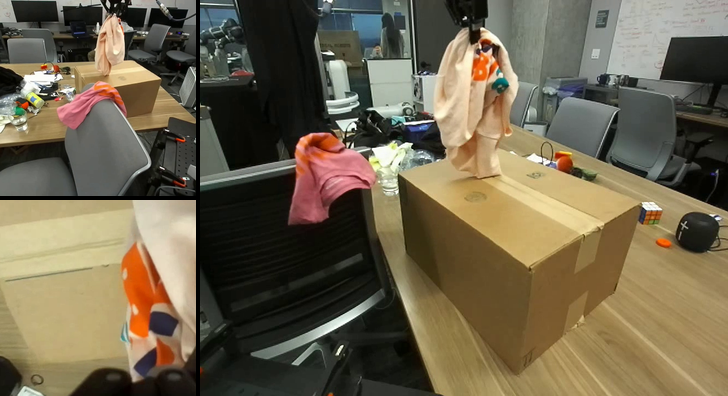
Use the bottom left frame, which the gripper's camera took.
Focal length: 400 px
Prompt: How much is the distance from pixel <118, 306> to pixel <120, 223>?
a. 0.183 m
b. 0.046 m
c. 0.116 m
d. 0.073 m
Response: c. 0.116 m

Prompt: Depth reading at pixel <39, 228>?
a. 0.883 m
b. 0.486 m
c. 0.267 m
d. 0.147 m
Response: b. 0.486 m

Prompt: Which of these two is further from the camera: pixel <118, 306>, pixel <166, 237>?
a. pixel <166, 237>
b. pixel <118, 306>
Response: b. pixel <118, 306>

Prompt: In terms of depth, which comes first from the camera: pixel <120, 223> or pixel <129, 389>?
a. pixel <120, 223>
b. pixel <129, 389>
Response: b. pixel <129, 389>

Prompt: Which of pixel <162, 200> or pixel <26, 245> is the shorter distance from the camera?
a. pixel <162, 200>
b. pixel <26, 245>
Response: a. pixel <162, 200>

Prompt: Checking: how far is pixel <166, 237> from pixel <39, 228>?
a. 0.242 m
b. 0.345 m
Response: b. 0.345 m

